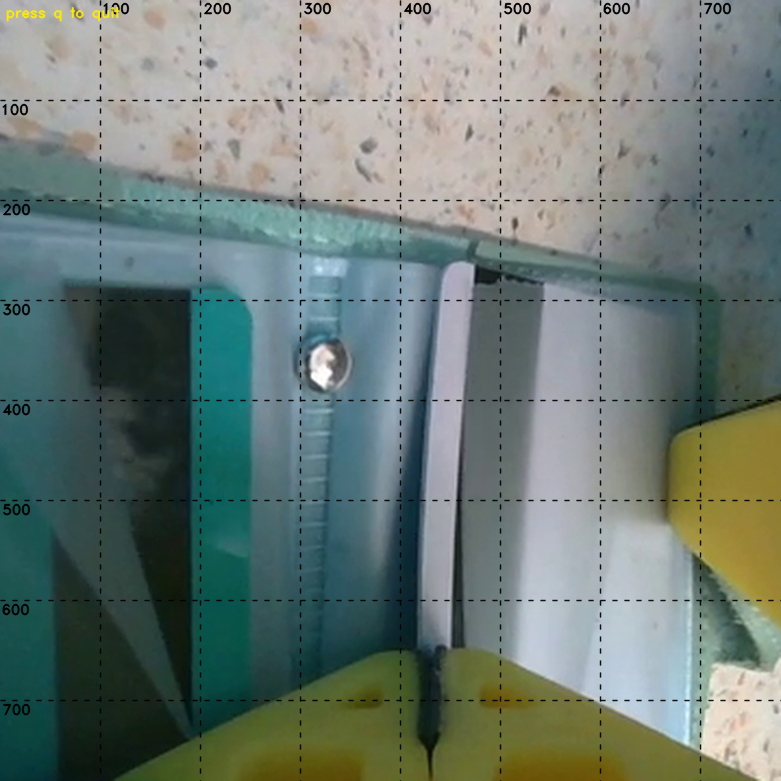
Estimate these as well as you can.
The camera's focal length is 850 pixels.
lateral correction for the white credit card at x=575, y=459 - 0.019 m to the right
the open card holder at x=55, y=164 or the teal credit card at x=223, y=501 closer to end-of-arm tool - the teal credit card
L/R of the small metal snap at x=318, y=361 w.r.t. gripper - left
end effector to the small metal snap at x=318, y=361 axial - 0.013 m
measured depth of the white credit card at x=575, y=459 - 0.116 m
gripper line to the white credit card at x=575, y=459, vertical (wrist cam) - 0.012 m up
